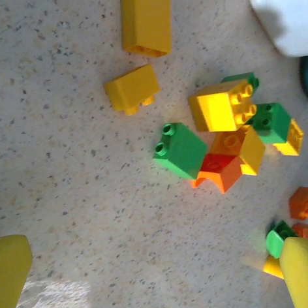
Work out how far the green brick at (x=180, y=149) is from the camera's viewpoint.

about 190 millimetres

So is the green brick at (x=180, y=149) left of the fingers, or right of them?

right

